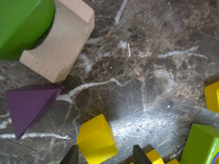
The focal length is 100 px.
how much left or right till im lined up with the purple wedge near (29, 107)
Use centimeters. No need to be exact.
6 left

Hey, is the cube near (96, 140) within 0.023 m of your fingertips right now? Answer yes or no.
yes

